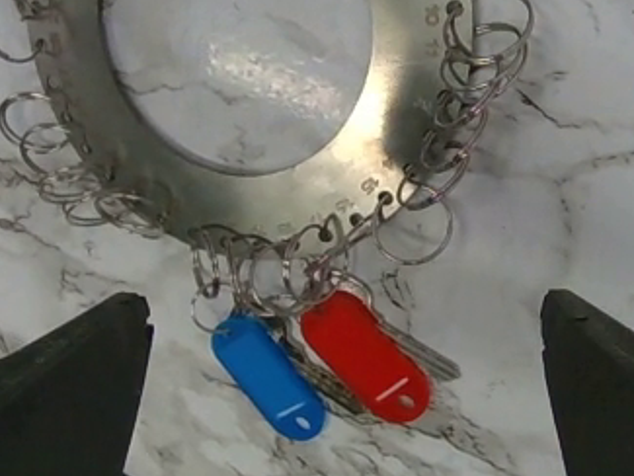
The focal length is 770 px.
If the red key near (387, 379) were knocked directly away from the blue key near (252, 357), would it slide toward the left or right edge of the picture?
Right.
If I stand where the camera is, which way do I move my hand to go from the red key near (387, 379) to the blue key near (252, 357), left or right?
Left.
